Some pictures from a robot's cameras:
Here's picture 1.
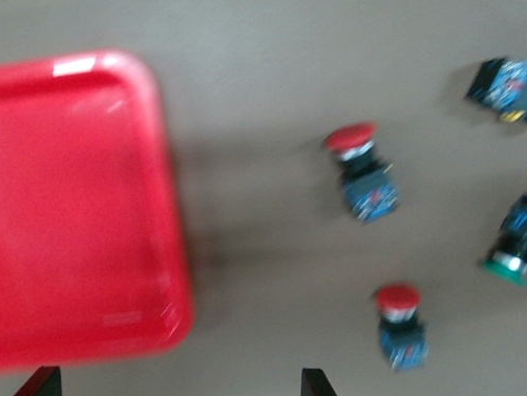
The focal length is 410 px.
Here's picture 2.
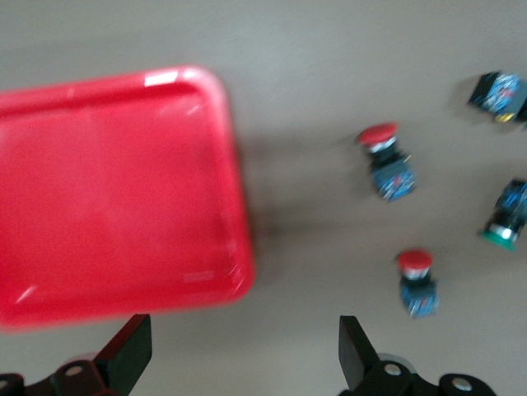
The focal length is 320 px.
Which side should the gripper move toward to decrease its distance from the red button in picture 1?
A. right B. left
A.
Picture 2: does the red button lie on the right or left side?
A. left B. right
B.
